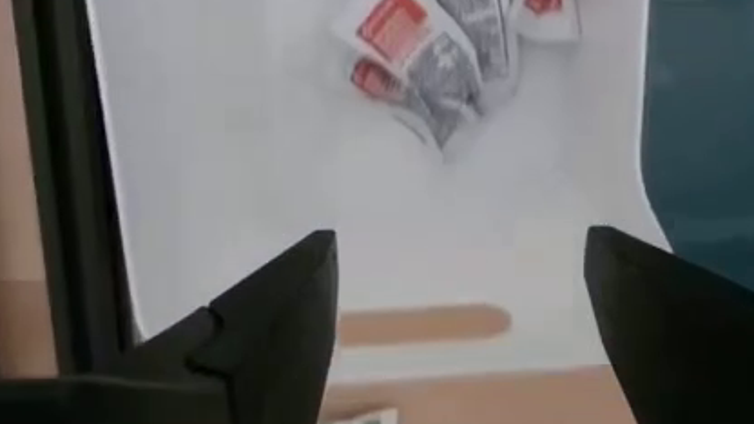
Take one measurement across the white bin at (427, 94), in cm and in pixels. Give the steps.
True size ≈ 18.8 cm
Opposite edges: (104, 99), (642, 92)
Apparent size = √((642 − 104)² + (99 − 92)²) = 538 px
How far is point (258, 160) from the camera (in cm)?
20.7
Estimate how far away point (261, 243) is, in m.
0.217
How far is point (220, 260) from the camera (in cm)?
21.9
